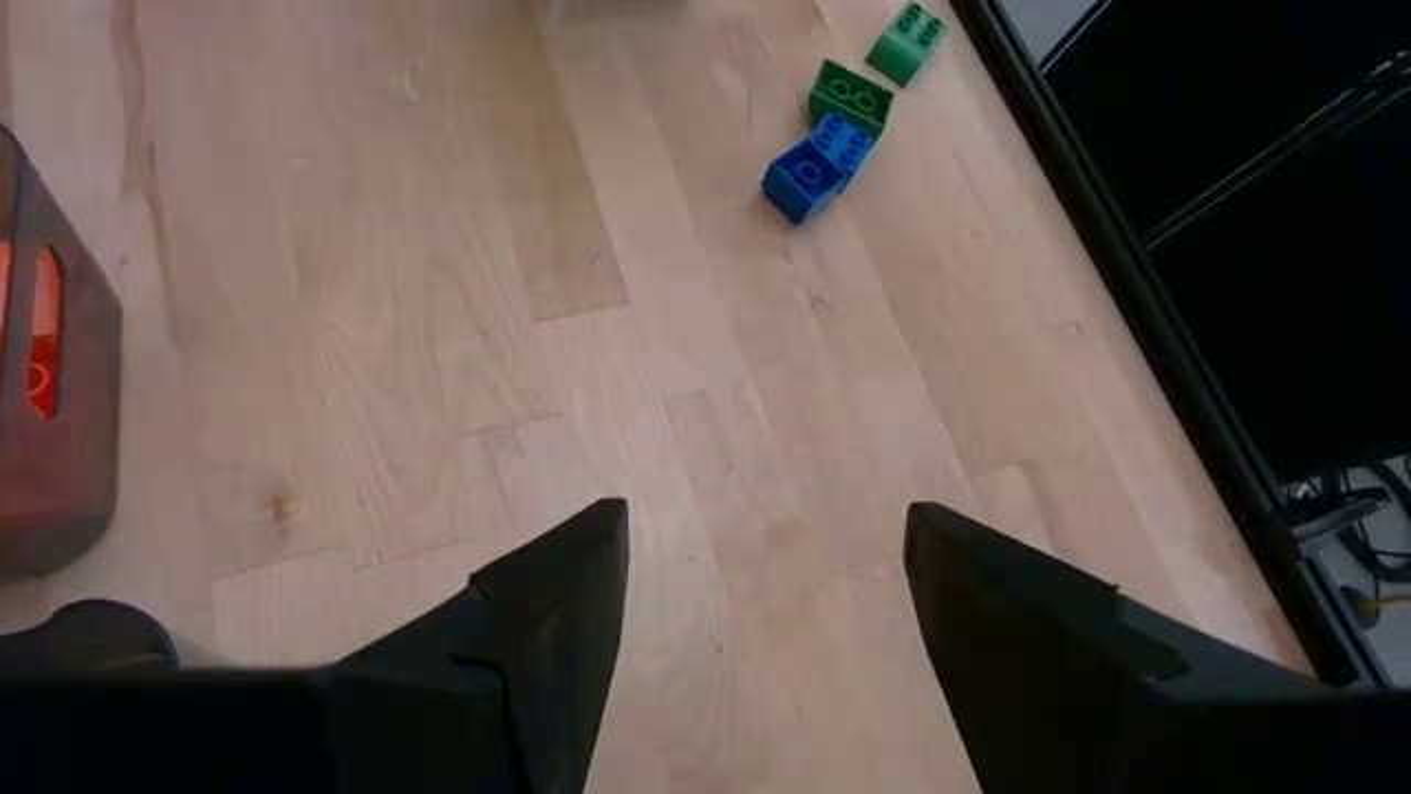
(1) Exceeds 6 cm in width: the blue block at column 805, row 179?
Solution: no
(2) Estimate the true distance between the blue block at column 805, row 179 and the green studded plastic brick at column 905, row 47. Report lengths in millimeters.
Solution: Close to 145 mm.
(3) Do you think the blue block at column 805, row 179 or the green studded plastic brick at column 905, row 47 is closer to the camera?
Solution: Going with the blue block.
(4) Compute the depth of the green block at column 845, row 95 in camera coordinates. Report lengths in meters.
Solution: 0.411 m, roughly.
